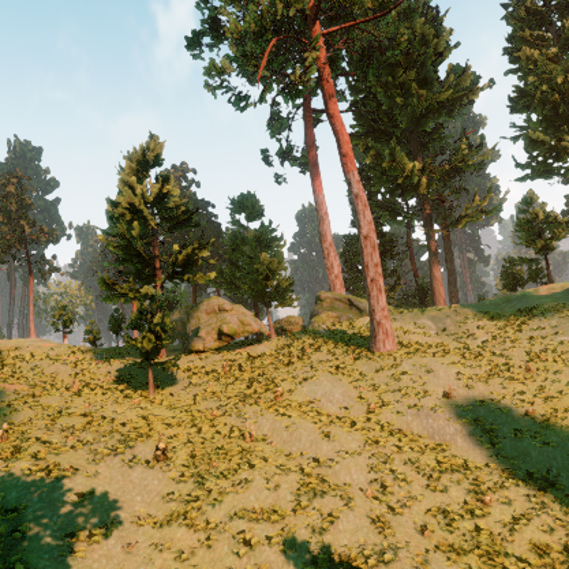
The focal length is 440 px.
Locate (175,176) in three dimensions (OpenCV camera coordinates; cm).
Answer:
(-1735, -1672, 6797)

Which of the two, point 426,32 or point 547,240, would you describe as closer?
point 547,240

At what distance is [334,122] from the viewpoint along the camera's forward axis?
30.4 m

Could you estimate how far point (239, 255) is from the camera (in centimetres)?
5147

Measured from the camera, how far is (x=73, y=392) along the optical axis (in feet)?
71.7

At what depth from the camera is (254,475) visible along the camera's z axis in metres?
15.9

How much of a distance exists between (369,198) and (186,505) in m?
53.0

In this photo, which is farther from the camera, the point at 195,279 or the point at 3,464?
the point at 195,279

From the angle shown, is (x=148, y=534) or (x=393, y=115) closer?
(x=148, y=534)

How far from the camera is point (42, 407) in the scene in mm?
19334

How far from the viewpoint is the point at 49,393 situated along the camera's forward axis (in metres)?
20.8

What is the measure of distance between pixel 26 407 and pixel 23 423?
5.63 ft

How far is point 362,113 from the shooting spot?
53426 mm

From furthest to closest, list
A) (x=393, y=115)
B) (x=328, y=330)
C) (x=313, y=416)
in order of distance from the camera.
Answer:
(x=393, y=115)
(x=328, y=330)
(x=313, y=416)

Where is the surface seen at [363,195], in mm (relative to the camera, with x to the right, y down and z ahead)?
(5091, -5776, 29787)

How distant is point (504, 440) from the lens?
20431mm

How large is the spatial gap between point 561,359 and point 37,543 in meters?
27.8

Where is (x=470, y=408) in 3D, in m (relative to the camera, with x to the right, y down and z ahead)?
(9.05, 6.20, 22.19)

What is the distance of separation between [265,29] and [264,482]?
2767cm

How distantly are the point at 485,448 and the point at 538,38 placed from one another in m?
48.2

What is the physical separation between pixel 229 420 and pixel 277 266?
24176 millimetres

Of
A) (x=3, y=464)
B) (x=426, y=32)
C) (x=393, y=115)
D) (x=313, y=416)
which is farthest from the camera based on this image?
(x=393, y=115)

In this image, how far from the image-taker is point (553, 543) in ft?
49.0
